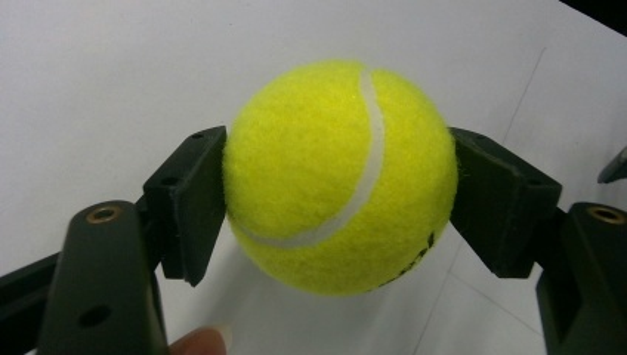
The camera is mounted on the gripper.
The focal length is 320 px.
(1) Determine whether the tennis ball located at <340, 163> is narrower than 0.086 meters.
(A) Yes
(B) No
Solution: A
